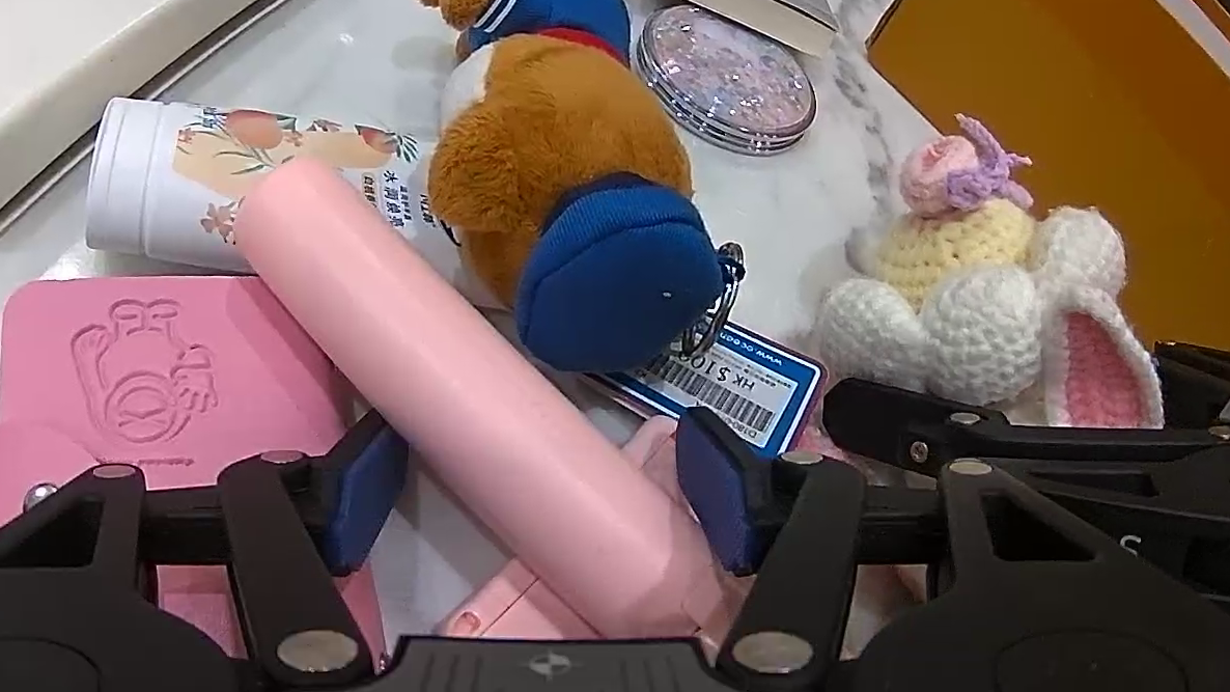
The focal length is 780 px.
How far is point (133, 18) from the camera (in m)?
0.179
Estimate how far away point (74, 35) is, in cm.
16.9
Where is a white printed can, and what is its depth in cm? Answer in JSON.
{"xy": [213, 193], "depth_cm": 16.0}
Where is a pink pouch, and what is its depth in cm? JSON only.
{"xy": [150, 369], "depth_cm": 13.7}
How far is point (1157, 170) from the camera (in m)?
0.237
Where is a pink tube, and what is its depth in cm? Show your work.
Pixel: (462, 369)
Edge pixels: (429, 465), (528, 363)
Size in pixels = sqrt((528 - 429)**2 + (465 - 363)**2) = 142 px
True size ~ 2.5 cm
Distance from the camera = focal length * true size / size in pixels = 780 * 2.5 / 142 = 13.7 cm
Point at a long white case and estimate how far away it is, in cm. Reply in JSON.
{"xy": [99, 37], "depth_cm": 17.1}
